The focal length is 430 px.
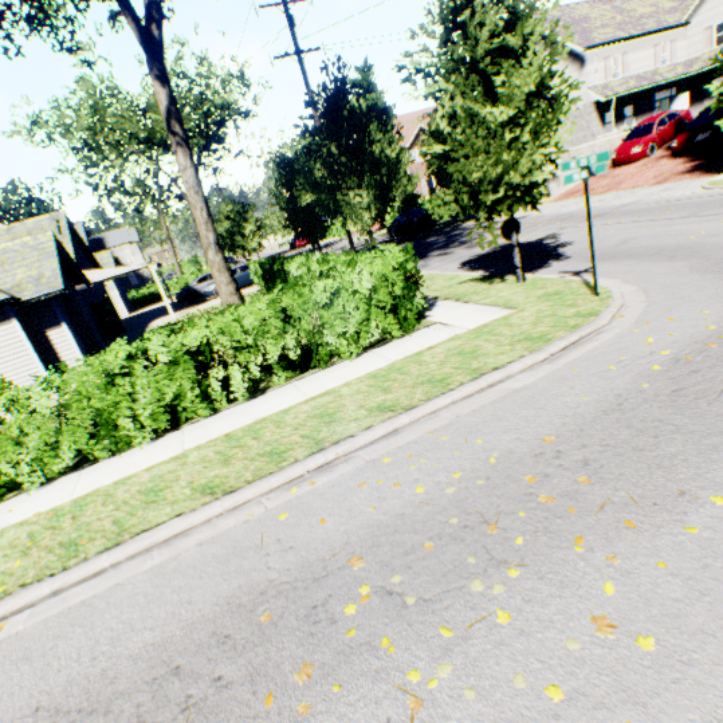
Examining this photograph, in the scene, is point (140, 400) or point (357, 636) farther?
point (140, 400)

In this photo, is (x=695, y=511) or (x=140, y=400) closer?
(x=695, y=511)

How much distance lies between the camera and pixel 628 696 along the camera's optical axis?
2.44 metres

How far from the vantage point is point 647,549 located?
326cm

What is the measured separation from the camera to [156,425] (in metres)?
7.62

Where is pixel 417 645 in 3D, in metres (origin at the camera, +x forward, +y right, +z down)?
(3.00, 0.39, 1.99)

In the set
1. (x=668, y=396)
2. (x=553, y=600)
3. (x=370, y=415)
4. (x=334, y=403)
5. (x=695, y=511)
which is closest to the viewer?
(x=553, y=600)

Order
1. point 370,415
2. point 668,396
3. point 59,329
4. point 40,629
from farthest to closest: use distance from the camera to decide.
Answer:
point 59,329 → point 370,415 → point 668,396 → point 40,629

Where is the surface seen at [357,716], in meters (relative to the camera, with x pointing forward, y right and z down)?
(2.67, -0.03, 2.24)

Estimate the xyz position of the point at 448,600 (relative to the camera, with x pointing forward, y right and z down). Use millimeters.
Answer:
(3273, 657, 1820)

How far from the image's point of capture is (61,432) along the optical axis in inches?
279

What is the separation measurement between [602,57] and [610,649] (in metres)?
40.8

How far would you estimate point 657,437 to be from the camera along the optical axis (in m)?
4.37

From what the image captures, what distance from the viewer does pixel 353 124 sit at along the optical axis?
49.7 feet

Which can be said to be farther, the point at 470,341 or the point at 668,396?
the point at 470,341

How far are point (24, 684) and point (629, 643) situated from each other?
475 cm

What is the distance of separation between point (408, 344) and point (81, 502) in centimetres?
625

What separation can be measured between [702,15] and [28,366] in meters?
48.5

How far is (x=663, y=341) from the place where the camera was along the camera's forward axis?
617 centimetres

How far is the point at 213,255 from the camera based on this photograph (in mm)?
13551

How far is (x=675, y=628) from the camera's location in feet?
8.88

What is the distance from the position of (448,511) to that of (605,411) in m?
2.31

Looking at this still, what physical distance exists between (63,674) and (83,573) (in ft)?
4.23
